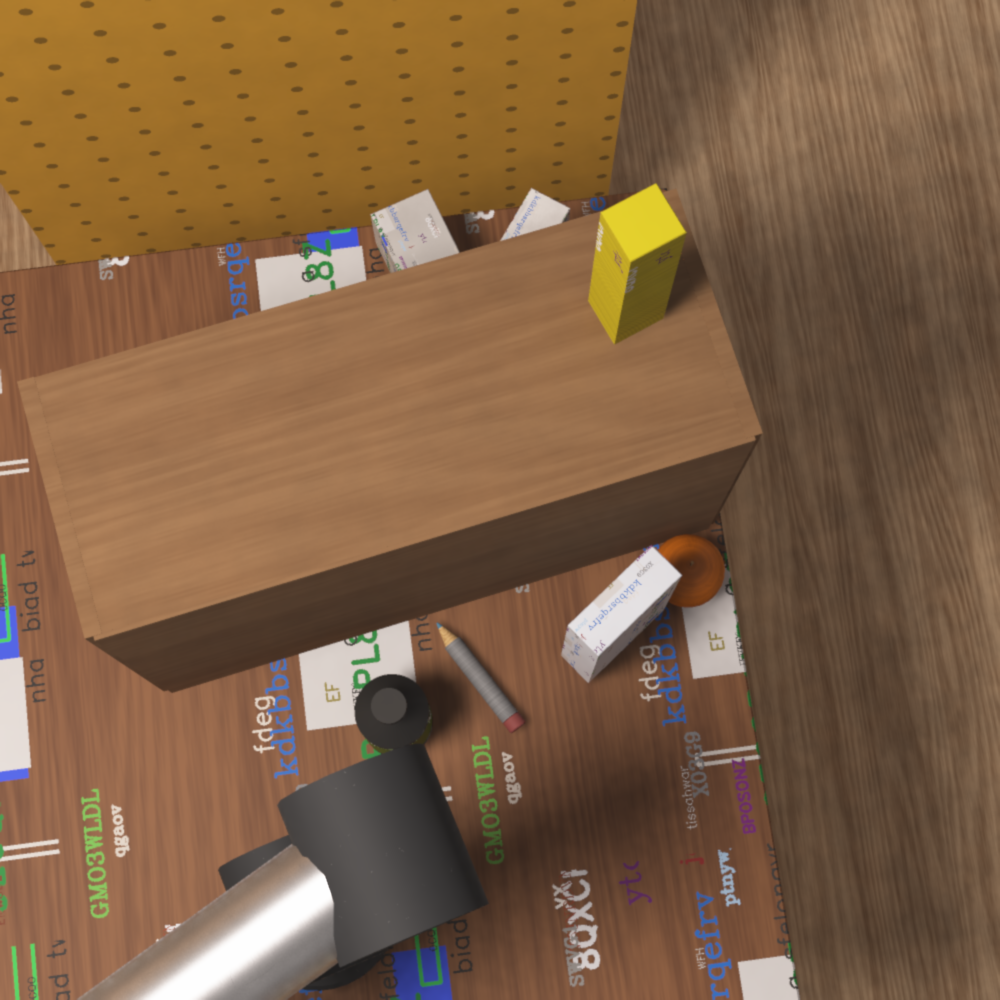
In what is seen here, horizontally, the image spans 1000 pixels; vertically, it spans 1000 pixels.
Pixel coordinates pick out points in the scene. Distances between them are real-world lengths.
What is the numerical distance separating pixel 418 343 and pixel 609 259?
195mm

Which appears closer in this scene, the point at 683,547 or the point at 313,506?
the point at 313,506

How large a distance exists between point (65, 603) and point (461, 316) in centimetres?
52.6

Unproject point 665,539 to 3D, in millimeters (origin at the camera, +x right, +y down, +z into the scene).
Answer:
(153, 37, 1709)

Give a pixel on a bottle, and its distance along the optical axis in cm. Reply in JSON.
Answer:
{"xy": [393, 713], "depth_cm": 155.3}

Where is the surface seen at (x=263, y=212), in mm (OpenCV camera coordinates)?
(-299, -363, 2330)

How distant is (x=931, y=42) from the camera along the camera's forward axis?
2708 millimetres

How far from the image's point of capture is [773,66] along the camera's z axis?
8.856 feet

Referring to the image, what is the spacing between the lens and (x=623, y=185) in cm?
265.9

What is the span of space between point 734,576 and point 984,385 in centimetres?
45.1

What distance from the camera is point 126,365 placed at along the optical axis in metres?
1.417

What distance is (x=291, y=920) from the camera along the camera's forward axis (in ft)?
3.844

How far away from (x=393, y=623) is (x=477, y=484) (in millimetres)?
335

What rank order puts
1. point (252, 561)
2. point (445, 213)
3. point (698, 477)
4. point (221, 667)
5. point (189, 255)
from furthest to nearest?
point (445, 213), point (189, 255), point (221, 667), point (698, 477), point (252, 561)

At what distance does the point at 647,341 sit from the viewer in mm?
1421

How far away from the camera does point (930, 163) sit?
8.746ft

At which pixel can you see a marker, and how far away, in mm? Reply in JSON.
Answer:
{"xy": [481, 680], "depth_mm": 1676}

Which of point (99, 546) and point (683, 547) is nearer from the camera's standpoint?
point (99, 546)

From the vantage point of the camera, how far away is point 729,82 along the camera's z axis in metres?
2.694
